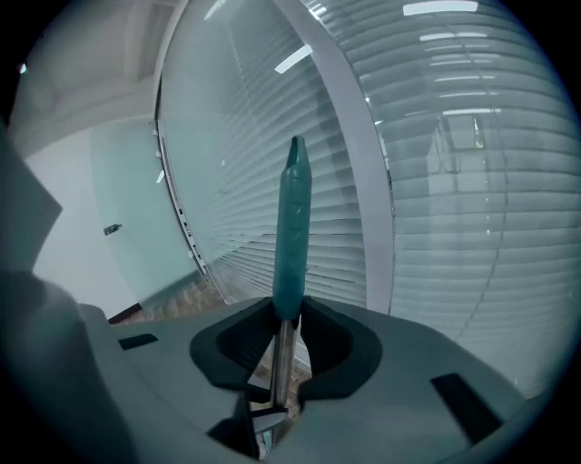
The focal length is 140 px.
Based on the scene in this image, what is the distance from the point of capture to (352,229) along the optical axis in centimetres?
16.5

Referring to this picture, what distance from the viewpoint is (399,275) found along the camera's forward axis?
0.455 feet

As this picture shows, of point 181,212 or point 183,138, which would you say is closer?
point 183,138

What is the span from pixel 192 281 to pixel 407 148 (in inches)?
85.68

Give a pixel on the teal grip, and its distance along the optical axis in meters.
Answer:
(293,227), 0.086 meters

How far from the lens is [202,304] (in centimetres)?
106.0

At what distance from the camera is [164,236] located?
1.37 metres

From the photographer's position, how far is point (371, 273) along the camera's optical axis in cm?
15.1

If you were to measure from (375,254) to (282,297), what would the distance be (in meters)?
0.12

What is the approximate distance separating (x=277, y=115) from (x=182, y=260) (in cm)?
203.9

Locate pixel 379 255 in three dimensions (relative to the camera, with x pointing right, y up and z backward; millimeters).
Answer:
(102, -29, -139)

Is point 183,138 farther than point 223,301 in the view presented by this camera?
No

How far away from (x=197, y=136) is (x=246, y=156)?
0.29 meters

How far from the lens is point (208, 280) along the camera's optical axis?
4.895 ft

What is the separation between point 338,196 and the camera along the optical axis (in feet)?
0.53

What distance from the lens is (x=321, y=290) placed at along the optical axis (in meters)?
0.24

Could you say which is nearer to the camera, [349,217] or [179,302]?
[349,217]

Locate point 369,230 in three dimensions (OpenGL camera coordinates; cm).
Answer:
(8.7, -0.1, -13.7)
